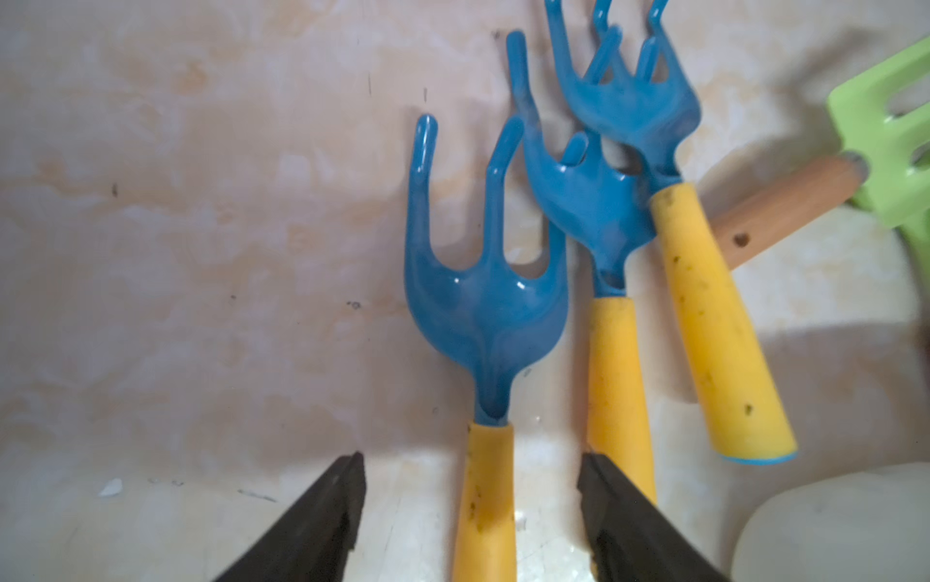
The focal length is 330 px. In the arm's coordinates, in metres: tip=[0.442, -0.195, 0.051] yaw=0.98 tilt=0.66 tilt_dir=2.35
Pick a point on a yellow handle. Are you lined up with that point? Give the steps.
Yellow handle: pixel (737, 395)
Spot straight below the gripper: (454, 437)
Error right in the picture ≈ 0.103 m
Error up in the picture ≈ 0.016 m
Picture right, in the arm's axes = (cos(yaw), sin(yaw)) = (cos(0.98), sin(0.98)) = (0.557, 0.830)
Picture up, in the arm's axes = (-sin(yaw), cos(yaw)) = (-0.830, 0.557)
Move = error right · picture right + error up · picture up = 0.103 · (0.557, 0.830) + 0.016 · (-0.830, 0.557) = (0.044, 0.094) m
New position = tip + move = (0.442, -0.195) + (0.044, 0.094) = (0.486, -0.101) m
Length of the move = √(0.044² + 0.094²) = 0.104 m
Lined up (within 0.02 m)? 0.104 ≥ 0.02, so no
